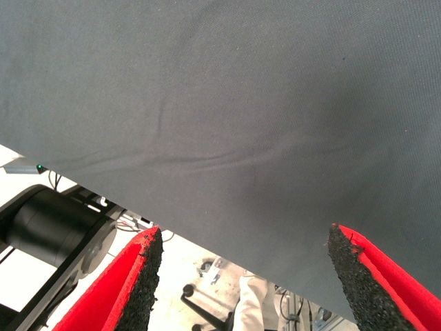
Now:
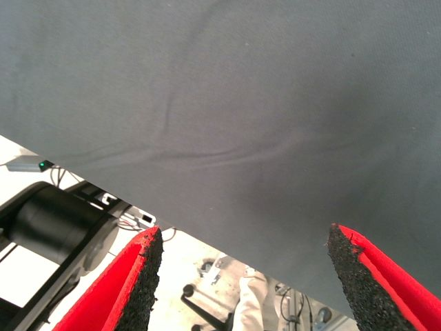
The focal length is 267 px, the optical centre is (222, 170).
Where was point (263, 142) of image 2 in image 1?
[256, 146]
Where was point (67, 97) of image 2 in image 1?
[59, 102]
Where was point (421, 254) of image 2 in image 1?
[416, 256]
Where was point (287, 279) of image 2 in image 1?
[283, 282]
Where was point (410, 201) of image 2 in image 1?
[404, 204]
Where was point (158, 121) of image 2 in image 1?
[151, 126]
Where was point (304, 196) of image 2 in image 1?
[299, 200]
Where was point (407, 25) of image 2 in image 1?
[398, 28]
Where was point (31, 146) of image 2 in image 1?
[24, 151]
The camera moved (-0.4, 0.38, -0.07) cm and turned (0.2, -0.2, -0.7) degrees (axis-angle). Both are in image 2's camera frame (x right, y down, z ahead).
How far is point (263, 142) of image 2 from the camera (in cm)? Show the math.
Same point in image 1: (256, 146)
Lens distortion: small
Without the rotation = (256, 146) rotated by (-0.2, 0.2, 0.7) degrees = (257, 147)
Shift in x = 257 - 263 = -6 px, too small to triangulate
Depth: about 18.2 cm
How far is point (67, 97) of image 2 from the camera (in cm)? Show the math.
Same point in image 1: (59, 102)
Lens distortion: small
Without the rotation = (59, 102) rotated by (-0.2, 0.2, 0.7) degrees = (61, 101)
Shift in x = 61 - 67 = -6 px, too small to triangulate
Depth: about 19.9 cm
